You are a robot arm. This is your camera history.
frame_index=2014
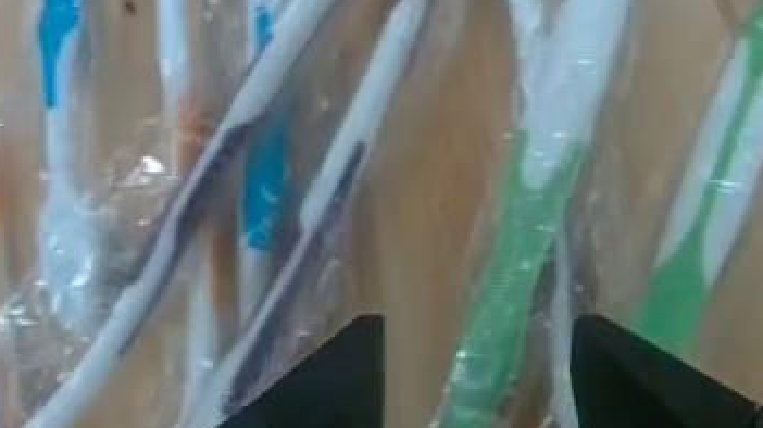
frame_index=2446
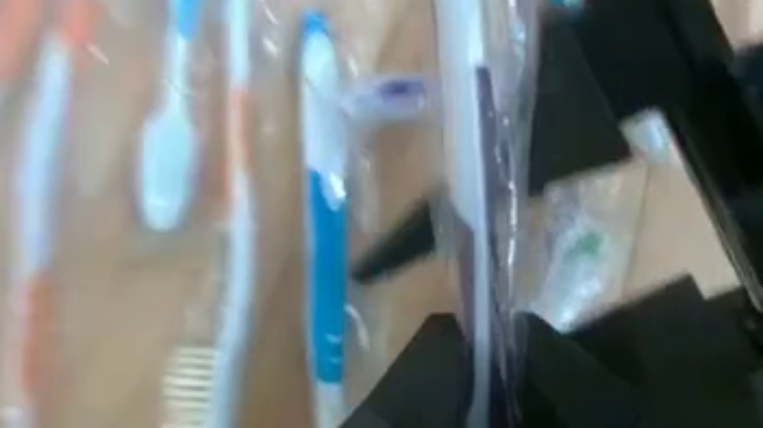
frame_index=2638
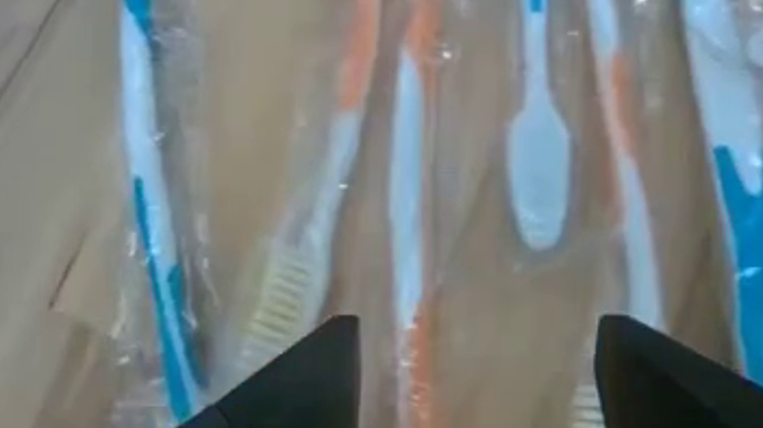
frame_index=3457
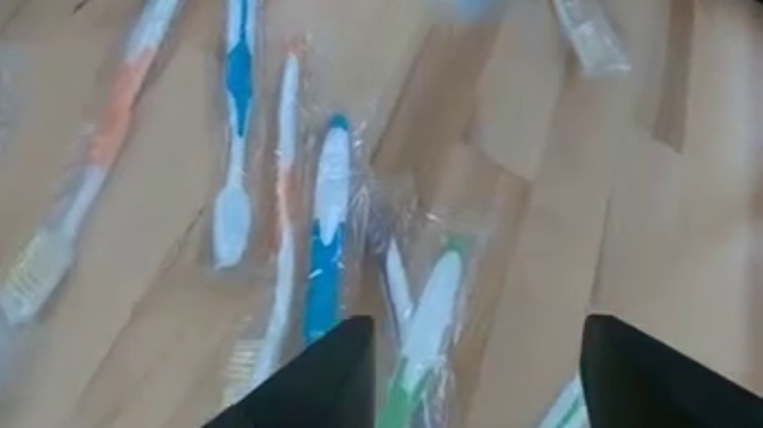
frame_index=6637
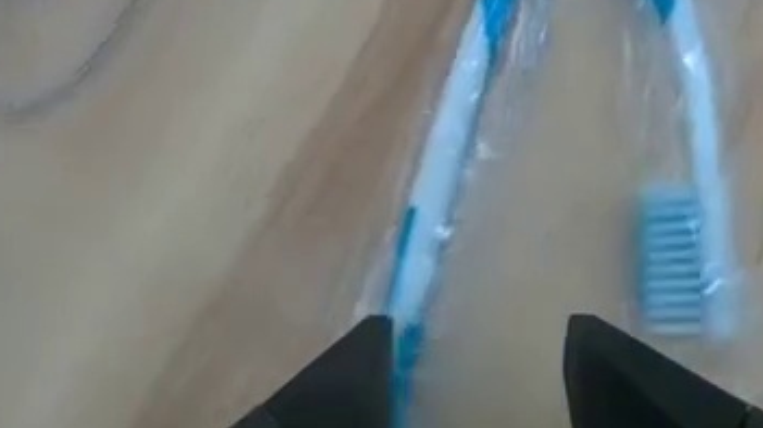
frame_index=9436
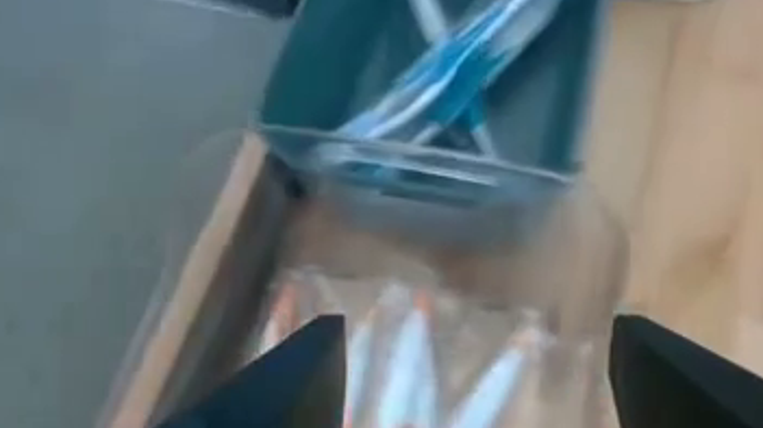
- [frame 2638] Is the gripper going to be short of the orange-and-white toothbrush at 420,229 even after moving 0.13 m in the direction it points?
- no
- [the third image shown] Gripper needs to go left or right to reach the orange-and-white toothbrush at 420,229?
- The orange-and-white toothbrush at 420,229? left.
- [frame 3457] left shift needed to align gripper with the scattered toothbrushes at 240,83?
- yes
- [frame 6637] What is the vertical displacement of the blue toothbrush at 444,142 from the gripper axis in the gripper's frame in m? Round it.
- Approximately 0.02 m up.
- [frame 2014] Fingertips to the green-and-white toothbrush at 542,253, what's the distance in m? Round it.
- 0.03 m.
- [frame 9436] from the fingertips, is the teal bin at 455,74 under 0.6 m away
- yes
